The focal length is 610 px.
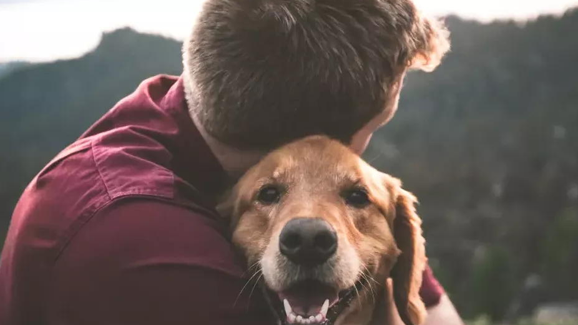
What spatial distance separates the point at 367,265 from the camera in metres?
1.59

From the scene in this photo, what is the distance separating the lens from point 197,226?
52.8 inches

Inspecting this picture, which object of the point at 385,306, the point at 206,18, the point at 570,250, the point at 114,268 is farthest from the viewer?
the point at 570,250

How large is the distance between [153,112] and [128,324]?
0.59m

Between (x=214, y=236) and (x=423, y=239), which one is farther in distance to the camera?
(x=423, y=239)

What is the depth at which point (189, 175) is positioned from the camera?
5.35ft

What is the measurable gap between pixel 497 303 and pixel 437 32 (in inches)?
159

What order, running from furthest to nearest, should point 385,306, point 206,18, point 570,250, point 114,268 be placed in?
point 570,250
point 385,306
point 206,18
point 114,268

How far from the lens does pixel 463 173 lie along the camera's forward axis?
5.08 metres

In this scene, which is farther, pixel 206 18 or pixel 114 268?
pixel 206 18

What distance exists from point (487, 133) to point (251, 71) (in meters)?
4.12

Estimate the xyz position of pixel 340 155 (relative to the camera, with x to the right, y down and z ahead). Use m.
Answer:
(0.14, -0.02, 1.61)

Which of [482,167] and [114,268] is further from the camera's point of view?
[482,167]

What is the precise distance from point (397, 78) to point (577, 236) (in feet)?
13.3

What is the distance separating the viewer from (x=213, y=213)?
1554 millimetres

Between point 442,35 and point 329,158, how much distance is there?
57cm

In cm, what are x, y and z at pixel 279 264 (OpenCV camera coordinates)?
(-2, 24, 142)

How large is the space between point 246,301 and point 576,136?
4.38m

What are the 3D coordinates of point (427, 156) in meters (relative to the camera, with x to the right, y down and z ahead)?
(1.13, -0.05, 4.96)

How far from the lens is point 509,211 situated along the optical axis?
5.04m

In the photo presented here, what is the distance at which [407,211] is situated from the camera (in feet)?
5.80

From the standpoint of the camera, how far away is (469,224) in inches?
199

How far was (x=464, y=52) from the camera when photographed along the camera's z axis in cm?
476
